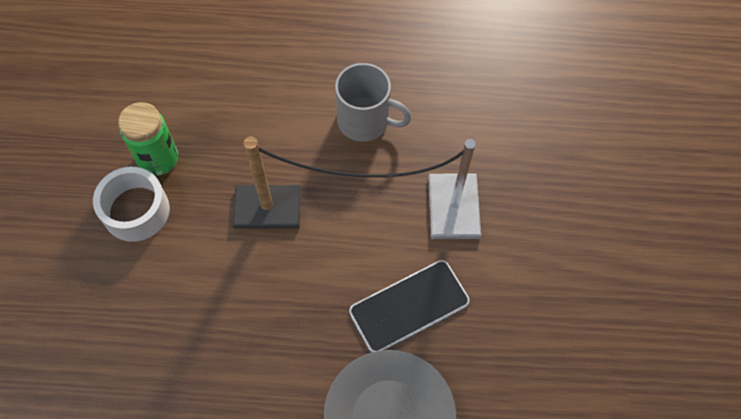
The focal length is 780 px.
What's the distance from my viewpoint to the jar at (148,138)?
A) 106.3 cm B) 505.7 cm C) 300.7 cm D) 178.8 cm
A
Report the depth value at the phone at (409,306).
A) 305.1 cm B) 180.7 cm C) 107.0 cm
C
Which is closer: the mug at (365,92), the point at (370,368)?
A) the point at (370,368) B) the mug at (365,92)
A
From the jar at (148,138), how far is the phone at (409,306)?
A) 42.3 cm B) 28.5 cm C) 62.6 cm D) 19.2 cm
A
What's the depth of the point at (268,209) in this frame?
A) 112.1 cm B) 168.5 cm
A
